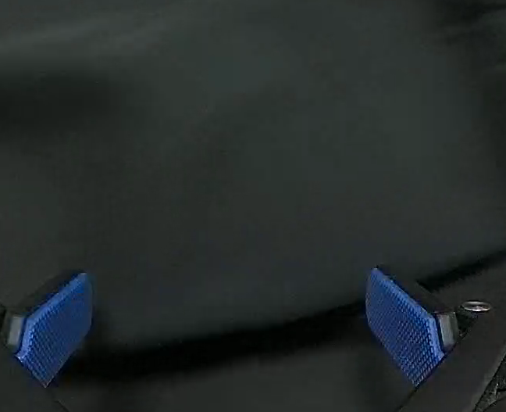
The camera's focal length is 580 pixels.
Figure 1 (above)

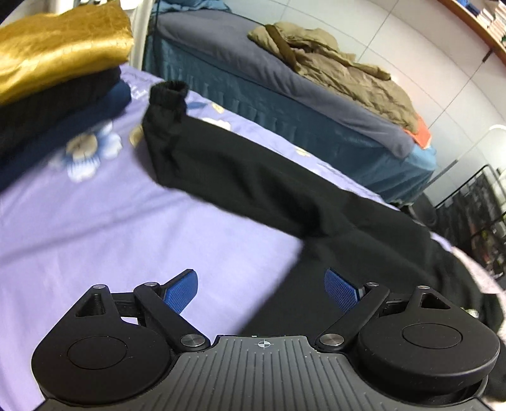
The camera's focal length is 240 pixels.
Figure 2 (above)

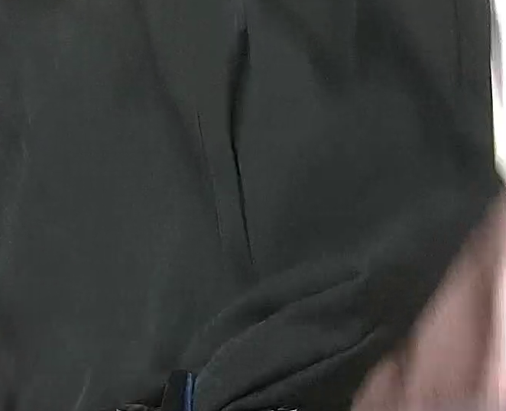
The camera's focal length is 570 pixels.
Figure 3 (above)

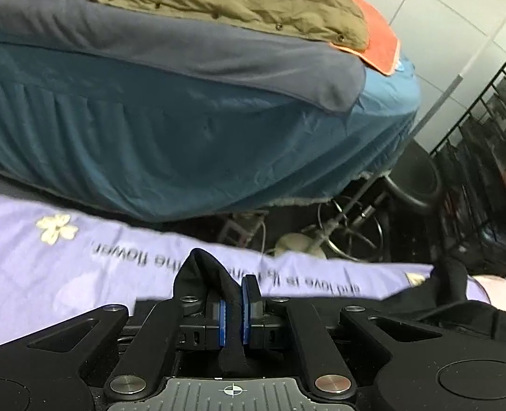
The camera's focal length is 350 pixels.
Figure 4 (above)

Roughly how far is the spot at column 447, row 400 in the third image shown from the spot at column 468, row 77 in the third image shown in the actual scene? Around 0.135 m.
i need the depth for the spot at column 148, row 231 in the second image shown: 0.262 m.
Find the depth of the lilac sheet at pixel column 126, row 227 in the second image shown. About 0.252 m from the camera.
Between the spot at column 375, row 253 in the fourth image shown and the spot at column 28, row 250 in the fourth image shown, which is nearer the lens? the spot at column 28, row 250 in the fourth image shown
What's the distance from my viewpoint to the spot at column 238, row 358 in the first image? Roughly 0.177 m from the viewpoint.
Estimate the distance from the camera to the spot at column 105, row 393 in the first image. Around 0.170 m.
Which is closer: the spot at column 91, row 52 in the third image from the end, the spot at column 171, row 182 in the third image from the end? The spot at column 91, row 52 in the third image from the end is nearer.
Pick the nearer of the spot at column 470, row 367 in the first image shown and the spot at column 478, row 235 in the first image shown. The spot at column 470, row 367 in the first image shown is nearer.
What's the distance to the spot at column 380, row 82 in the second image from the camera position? 0.707 m or so.
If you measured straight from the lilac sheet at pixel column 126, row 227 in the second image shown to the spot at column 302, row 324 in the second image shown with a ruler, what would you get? Somewhere around 0.247 m.
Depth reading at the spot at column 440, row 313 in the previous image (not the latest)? That's 0.217 m.
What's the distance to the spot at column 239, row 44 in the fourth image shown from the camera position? 0.511 m.
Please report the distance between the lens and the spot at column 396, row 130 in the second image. It's about 0.680 m away.
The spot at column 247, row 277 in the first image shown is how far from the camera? The depth is 0.177 m.
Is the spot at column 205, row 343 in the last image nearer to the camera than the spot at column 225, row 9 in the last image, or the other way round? I'd say the spot at column 205, row 343 in the last image.
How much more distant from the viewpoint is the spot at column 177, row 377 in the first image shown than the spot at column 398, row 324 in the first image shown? Around 0.053 m deeper.
